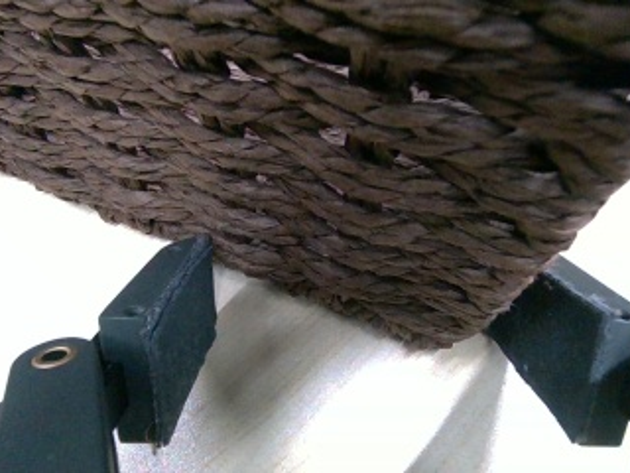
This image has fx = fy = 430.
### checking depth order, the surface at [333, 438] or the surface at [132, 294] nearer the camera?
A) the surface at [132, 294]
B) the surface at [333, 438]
A) the surface at [132, 294]

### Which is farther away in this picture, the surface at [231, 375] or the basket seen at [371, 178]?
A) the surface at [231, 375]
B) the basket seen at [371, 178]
A) the surface at [231, 375]

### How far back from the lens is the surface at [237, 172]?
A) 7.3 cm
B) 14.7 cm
A) 7.3 cm

